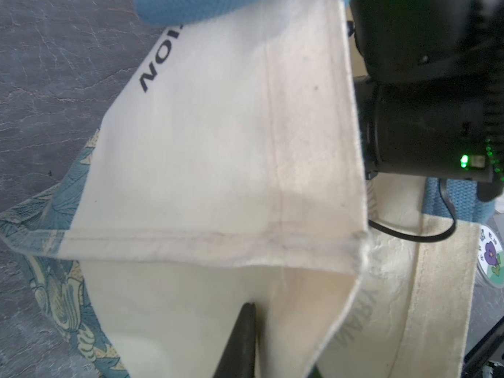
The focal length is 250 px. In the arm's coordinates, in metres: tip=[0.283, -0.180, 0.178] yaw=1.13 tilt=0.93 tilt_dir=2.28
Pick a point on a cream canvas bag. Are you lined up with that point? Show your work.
Cream canvas bag: at (220, 141)
Where the gripper would land, going straight down: (264, 312)
Gap right in the picture ≈ -0.027 m
Gap up in the picture ≈ 0.055 m
Picture right, in the arm's axes = (cos(yaw), sin(yaw)) = (cos(1.13), sin(1.13)) = (0.427, 0.904)
Picture up, in the arm's axes = (-sin(yaw), cos(yaw)) = (-0.904, 0.427)
Move = gap right · picture right + gap up · picture up = -0.027 · (0.427, 0.904) + 0.055 · (-0.904, 0.427) = (-0.061, -0.001) m
New position = tip + move = (0.283, -0.180) + (-0.061, -0.001) = (0.222, -0.181) m
Distance to move = √((-0.061)² + (-0.001)²) = 0.061 m
Lined up (within 0.02 m)? 0.061 ≥ 0.02, so no
